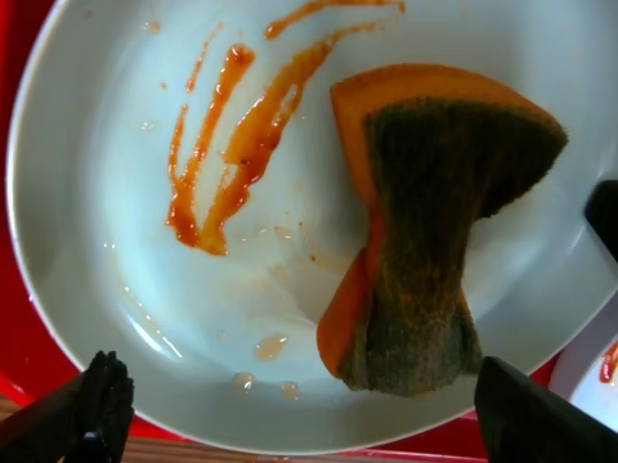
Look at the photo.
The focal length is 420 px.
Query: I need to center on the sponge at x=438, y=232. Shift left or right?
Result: right
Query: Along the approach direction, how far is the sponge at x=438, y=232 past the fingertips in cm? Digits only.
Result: 2.4
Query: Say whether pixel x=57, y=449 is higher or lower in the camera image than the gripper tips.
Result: lower
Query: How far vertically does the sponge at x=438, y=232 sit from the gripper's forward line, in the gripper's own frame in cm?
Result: up 2.6
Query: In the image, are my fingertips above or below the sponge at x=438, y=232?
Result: below
